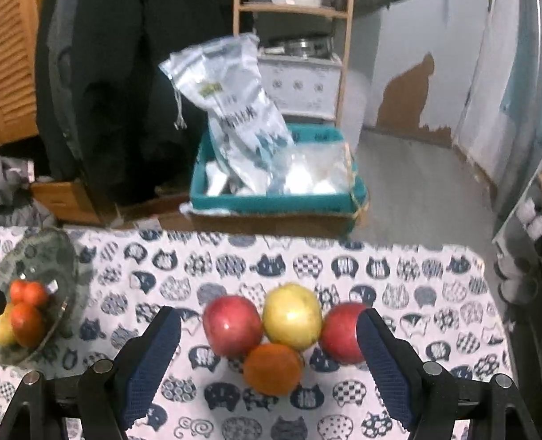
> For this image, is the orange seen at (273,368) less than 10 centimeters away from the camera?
Nope.
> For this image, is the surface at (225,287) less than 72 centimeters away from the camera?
Yep.
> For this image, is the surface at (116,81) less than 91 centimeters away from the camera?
Yep.
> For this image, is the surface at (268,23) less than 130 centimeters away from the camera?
Yep.
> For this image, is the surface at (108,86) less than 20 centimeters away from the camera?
Nope.
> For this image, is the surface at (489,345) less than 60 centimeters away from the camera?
Yep.
